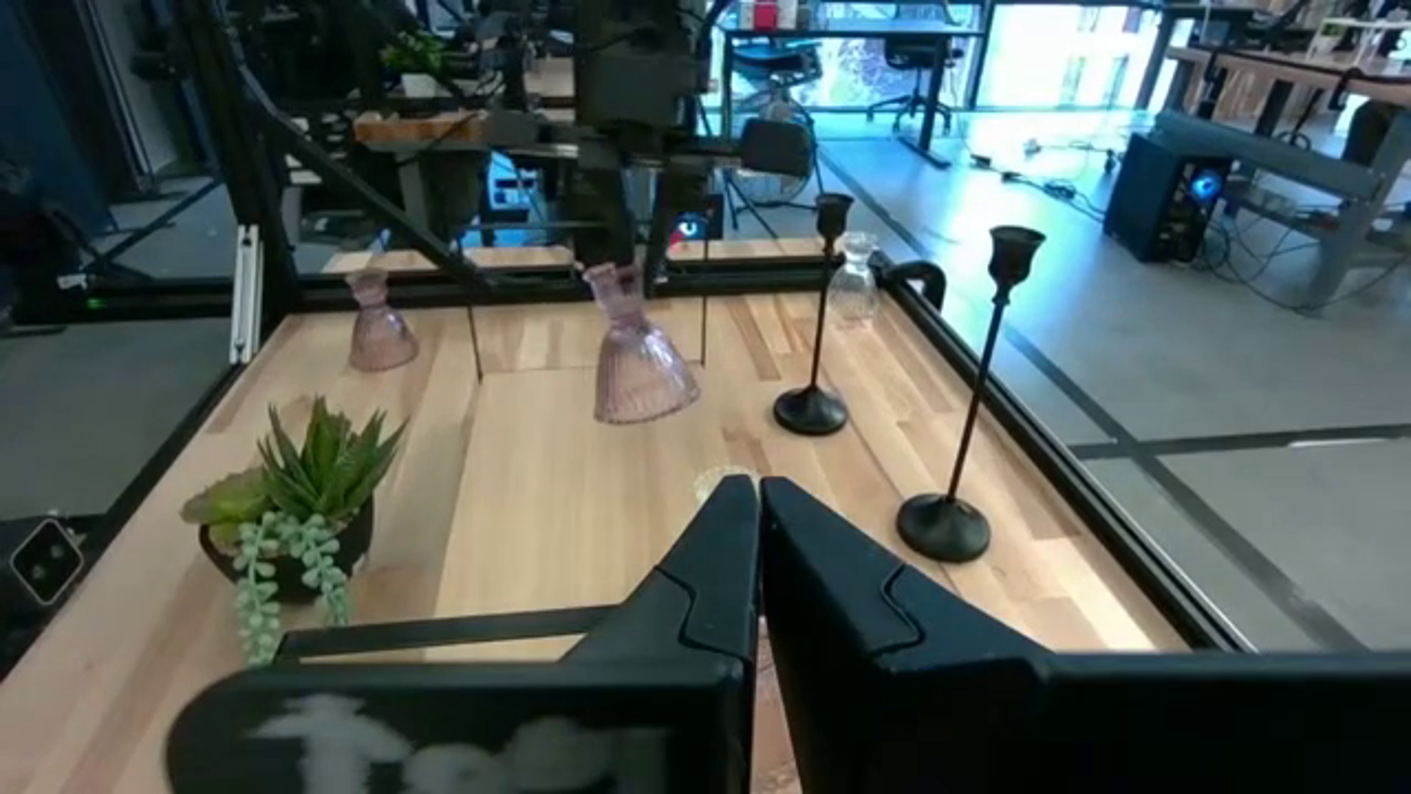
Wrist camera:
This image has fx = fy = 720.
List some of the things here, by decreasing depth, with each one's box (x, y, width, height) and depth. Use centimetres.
- black office chair: [866, 35, 100, 100], 417.7 cm
- black computer tower: [1105, 130, 127, 132], 307.1 cm
- clear glass vase: [827, 232, 53, 92], 86.9 cm
- black candlestick holder: [774, 192, 79, 245], 66.0 cm
- black candlestick holder: [895, 227, 150, 335], 52.9 cm
- potted succulent plant: [181, 397, 222, 267], 43.2 cm

